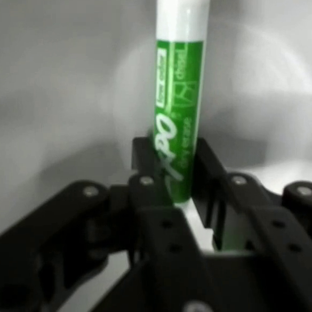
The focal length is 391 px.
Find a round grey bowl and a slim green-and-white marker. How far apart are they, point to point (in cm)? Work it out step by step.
Round grey bowl: pixel (52, 67), depth ≈ 13.6 cm
Slim green-and-white marker: pixel (181, 83), depth ≈ 14.0 cm
Gap across the image ≈ 4.6 cm
Depth gap = 14.0 - 13.6 = 0.4 cm
Straight-line distance = sqrt(gap across the image^2 + depth gap^2) = sqrt(4.6^2 + 0.4^2) = 4.6 cm
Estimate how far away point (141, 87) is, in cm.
16.7
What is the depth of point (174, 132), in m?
0.146
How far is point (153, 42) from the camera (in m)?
0.159
